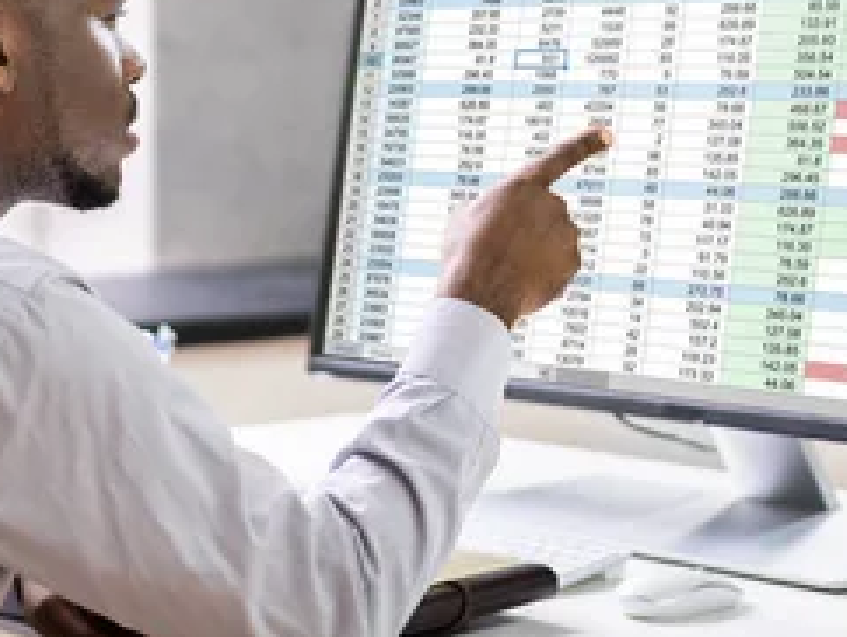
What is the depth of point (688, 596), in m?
1.564
